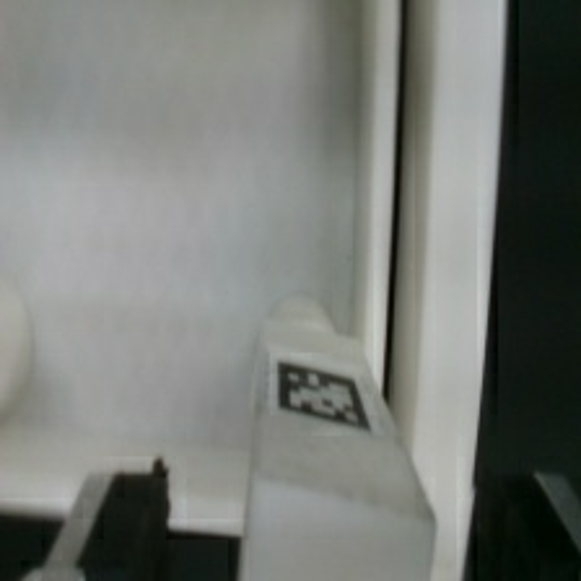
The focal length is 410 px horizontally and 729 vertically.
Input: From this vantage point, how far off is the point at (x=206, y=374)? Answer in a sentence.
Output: It's roughly 15.4cm from the lens.
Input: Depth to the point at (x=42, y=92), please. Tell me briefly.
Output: Looks like 14.2cm.
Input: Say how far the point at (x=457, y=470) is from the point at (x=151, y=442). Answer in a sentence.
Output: I'd say 10.8cm.
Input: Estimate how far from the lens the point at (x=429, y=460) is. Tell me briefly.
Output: About 13.1cm from the camera.
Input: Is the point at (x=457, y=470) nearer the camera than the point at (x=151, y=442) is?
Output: Yes.
